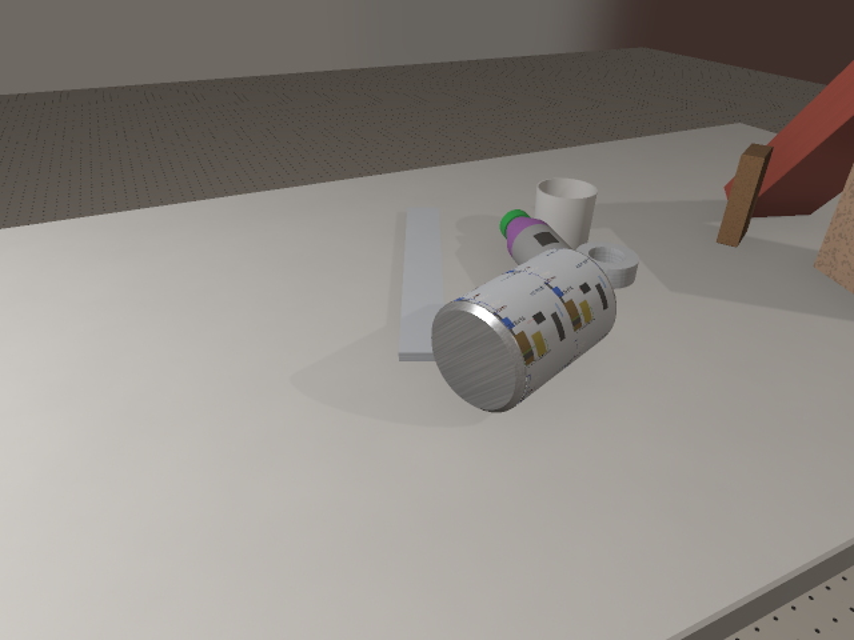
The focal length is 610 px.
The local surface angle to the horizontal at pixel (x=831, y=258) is 90°.
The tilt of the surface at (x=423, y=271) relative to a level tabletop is 0°.
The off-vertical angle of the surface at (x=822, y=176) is 38°.
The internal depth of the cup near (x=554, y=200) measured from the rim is 4.8cm.
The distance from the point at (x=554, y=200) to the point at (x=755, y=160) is 18.2cm.
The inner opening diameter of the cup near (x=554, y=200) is 5.3cm.
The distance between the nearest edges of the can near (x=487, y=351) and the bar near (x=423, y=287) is 1.5cm.
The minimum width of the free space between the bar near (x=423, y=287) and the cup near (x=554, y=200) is 9.1cm.
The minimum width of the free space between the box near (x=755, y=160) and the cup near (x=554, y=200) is 12.5cm.
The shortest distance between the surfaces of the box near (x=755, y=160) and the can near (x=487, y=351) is 24.8cm.
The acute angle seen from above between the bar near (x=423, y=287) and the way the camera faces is 1°.
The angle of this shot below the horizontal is 32°.
